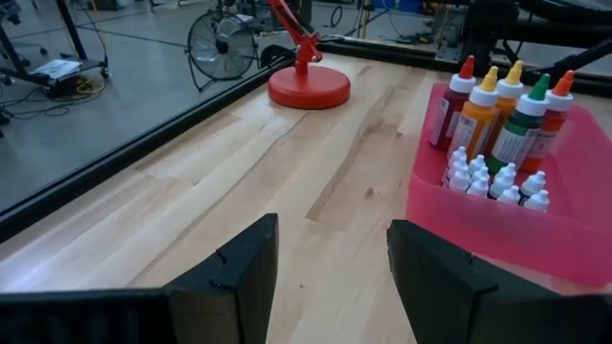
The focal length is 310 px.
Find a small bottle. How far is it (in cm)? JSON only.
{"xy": [462, 85], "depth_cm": 38.7}
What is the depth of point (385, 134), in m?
0.482
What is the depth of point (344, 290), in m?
0.259
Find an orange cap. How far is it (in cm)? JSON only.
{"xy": [561, 89], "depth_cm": 34.5}
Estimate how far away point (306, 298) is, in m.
0.253
